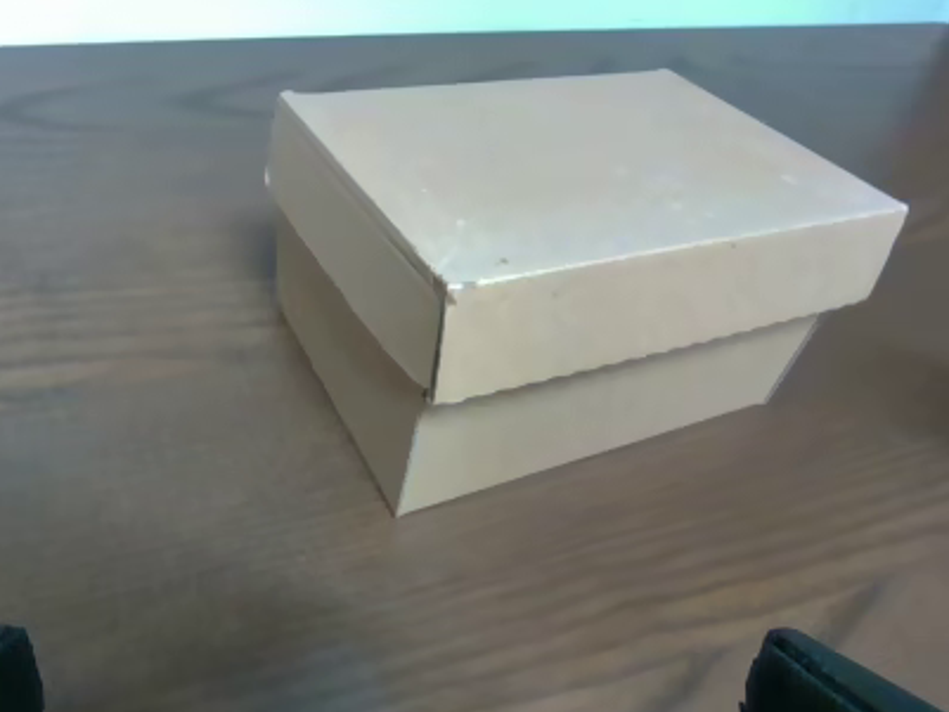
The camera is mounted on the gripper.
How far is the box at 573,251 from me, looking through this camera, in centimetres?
Roughly 22.5 cm from the viewpoint.
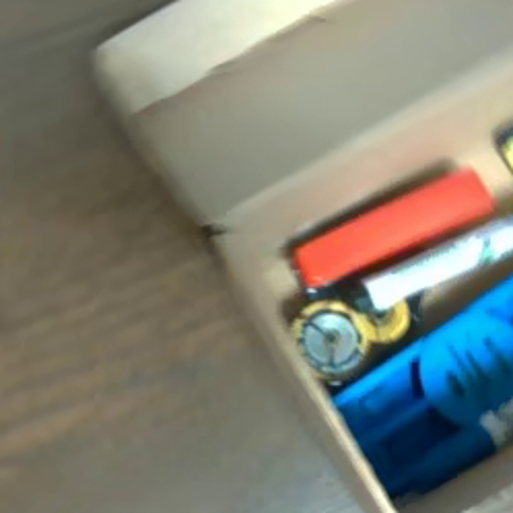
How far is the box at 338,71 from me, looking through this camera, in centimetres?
Roughly 30.6 cm from the viewpoint.
